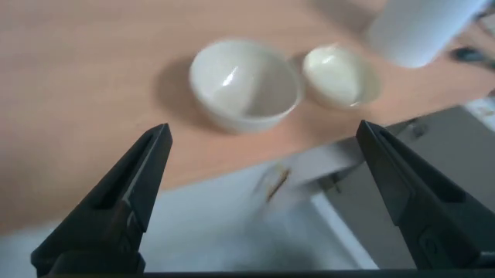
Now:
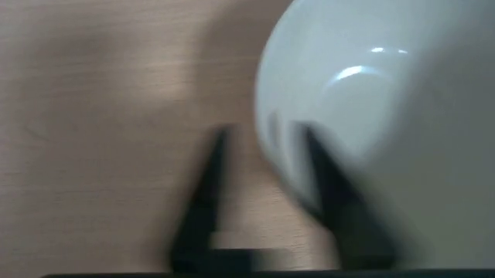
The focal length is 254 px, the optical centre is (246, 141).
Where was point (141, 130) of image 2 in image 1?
[132, 123]
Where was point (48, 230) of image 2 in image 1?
[86, 175]
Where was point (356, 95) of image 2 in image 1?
[235, 93]
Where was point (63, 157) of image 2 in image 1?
[88, 141]
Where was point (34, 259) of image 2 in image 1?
[81, 189]
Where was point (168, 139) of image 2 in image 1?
[148, 125]
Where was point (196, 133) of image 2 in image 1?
[162, 121]
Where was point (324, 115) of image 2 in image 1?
[223, 102]
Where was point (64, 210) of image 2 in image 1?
[94, 164]
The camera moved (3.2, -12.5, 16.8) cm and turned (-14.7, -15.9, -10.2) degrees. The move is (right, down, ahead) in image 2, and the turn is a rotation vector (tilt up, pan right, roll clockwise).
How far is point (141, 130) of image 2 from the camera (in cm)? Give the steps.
Same point in image 1: (132, 123)
Lens distortion: small
Without the rotation = (132, 123) rotated by (14.7, 15.9, 10.2) degrees = (215, 45)
Parallax in y = 45 - 130 = -85 px
Pixels from centre = 45 - 141 = -96 px
Depth = (focal length · move down - pixels from centre · move ahead) / parallax = (254 · (-12.5) - (-96) · 16.8) / (-85) = (-3175 - (-1612.8)) / (-85) = -1562.2 / (-85) = 18.4 cm
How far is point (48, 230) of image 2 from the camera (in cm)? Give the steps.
Same point in image 1: (86, 175)
Lens distortion: small
Without the rotation = (86, 175) rotated by (14.7, 15.9, 10.2) degrees = (173, 89)
Parallax in y = 89 - 230 = -141 px
Pixels from centre = 89 - 141 = -52 px
Depth = (focal length · move down - pixels from centre · move ahead) / parallax = (254 · (-12.5) - (-52) · 16.8) / (-141) = (-3175 - (-873.6)) / (-141) = -2301.4 / (-141) = 16.3 cm
